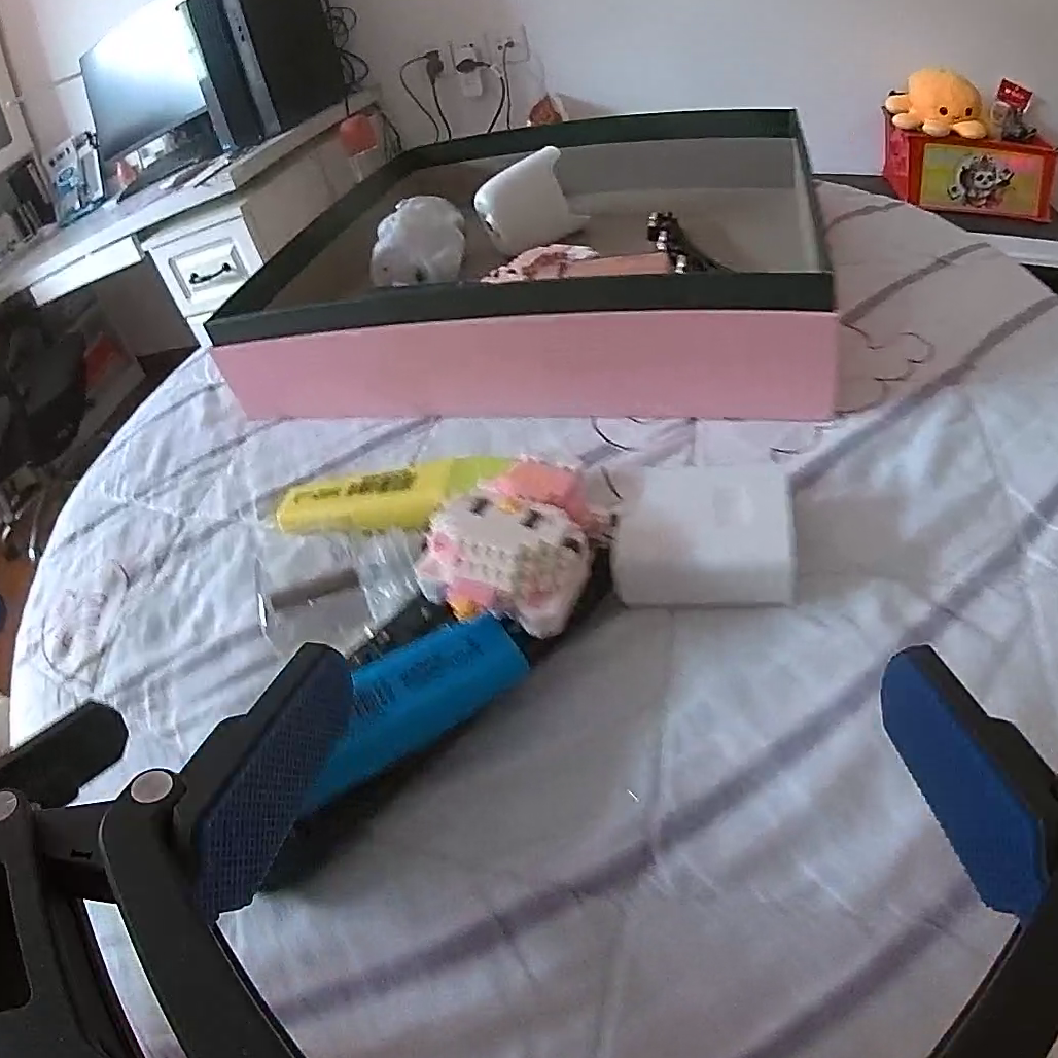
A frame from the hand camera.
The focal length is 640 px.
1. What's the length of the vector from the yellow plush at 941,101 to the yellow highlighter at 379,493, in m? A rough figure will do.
1.13 meters
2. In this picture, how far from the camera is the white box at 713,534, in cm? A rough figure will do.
17 centimeters
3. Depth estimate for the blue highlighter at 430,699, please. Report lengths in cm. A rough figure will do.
14 centimeters
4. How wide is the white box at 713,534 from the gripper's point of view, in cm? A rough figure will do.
5 centimeters
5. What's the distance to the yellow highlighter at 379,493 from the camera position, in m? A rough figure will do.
0.21 meters
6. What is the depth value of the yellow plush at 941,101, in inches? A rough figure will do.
34 inches
